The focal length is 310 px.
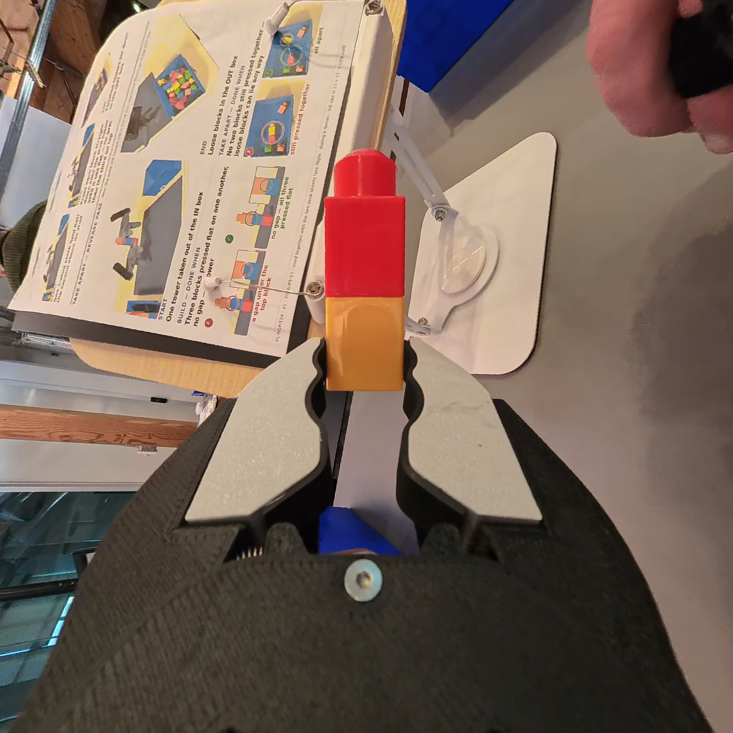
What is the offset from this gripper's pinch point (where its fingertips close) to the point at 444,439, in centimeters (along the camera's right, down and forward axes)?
(2.0, 2.9, -6.4)

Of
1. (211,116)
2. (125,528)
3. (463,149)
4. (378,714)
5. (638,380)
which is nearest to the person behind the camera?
(378,714)

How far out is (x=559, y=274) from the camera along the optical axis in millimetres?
243

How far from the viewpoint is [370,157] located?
4.67 inches

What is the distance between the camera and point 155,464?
3.437 meters

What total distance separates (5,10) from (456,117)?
19.027 ft

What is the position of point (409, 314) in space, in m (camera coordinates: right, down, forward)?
(0.054, -0.066, 0.393)

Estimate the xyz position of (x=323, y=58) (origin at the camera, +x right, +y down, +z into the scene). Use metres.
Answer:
(-0.032, -0.226, 0.226)

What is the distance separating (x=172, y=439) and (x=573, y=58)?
277.1 centimetres

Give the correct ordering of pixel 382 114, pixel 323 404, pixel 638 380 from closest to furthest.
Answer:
pixel 323 404
pixel 638 380
pixel 382 114

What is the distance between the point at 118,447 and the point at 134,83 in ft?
13.230

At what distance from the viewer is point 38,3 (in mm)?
3217

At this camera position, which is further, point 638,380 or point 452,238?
point 452,238

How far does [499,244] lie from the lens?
29.4 cm

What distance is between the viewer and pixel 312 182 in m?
0.216

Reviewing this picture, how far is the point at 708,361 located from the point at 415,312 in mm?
257

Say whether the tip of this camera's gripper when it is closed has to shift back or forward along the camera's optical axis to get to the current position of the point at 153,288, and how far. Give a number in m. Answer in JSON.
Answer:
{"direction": "forward", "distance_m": 0.090}

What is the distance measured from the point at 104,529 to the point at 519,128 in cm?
555.6

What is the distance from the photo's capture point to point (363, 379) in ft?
0.406

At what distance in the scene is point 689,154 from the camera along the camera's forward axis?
19.0 cm

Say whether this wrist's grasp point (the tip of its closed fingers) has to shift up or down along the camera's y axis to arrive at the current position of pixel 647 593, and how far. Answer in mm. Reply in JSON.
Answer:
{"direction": "down", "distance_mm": 48}

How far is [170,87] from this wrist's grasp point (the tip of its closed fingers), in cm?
29.3

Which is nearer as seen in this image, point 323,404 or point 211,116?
point 323,404

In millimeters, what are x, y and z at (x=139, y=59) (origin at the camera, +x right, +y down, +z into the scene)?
(-197, -265, 266)

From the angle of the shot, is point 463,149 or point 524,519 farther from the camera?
point 463,149

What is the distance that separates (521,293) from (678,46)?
17.4 cm

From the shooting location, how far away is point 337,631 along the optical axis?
0.044m
